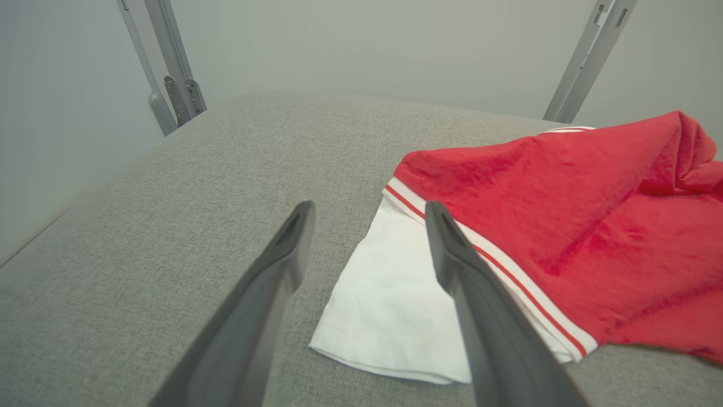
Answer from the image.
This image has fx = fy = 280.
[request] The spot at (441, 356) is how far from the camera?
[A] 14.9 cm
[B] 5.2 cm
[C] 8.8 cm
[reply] [A] 14.9 cm
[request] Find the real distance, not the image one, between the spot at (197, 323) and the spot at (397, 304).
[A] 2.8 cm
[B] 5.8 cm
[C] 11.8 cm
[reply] [C] 11.8 cm
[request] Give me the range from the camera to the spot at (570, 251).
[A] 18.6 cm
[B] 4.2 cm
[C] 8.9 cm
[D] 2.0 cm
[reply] [A] 18.6 cm
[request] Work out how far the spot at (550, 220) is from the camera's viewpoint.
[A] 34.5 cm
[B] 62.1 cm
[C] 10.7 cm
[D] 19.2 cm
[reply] [D] 19.2 cm
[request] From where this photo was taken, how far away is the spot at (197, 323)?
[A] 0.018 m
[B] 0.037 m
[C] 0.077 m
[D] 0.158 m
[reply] [D] 0.158 m
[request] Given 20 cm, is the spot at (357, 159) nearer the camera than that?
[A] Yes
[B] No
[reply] [B] No
